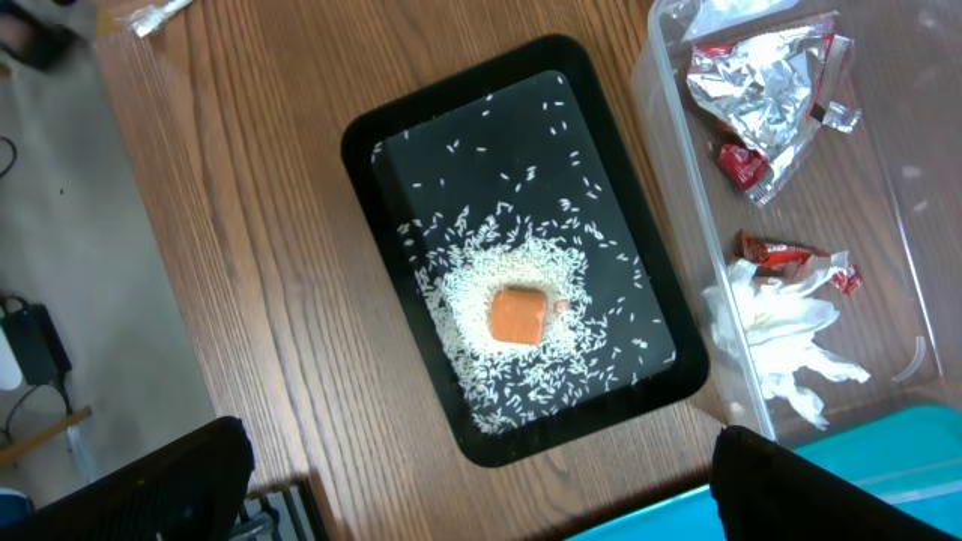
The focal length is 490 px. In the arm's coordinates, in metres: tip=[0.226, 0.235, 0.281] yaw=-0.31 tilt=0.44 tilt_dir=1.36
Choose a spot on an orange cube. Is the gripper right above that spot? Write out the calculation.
Orange cube: pixel (519, 307)
Spot straight below the gripper: (496, 312)
Error right in the image: about 0.016 m
Error up in the image: about 0.004 m
Image right, in the arm's axes = (cos(yaw), sin(yaw)) = (cos(-0.31), sin(-0.31)) = (0.952, -0.305)
Image up, in the arm's axes = (-sin(yaw), cos(yaw)) = (0.305, 0.952)
Move = error right * image right + error up * image up = 0.016 * (0.952, -0.305) + 0.004 * (0.305, 0.952) = (0.016, -0.001) m
Target = tip + move = (0.226, 0.235) + (0.016, -0.001) = (0.242, 0.234) m
Length of the move = sqrt(0.016^2 + (-0.001)^2) = 0.016 m
Lined up (within 0.02 m)? 0.016 < 0.02, so yes
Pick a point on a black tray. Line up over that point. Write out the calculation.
Black tray: pixel (552, 53)
Spot straight below the gripper: (496, 312)
Error right in the image: about 0.040 m
Error up in the image: about 0.194 m
Image right, in the arm's axes = (cos(yaw), sin(yaw)) = (cos(-0.31), sin(-0.31)) = (0.952, -0.305)
Image up, in the arm's axes = (-sin(yaw), cos(yaw)) = (0.305, 0.952)
Move = error right * image right + error up * image up = 0.040 * (0.952, -0.305) + 0.194 * (0.305, 0.952) = (0.097, 0.172) m
Target = tip + move = (0.226, 0.235) + (0.097, 0.172) = (0.323, 0.407) m
Length of the move = sqrt(0.097^2 + 0.172^2) = 0.197 m
Lined up before the move (within 0.02 m)? 0.197 >= 0.02, so no
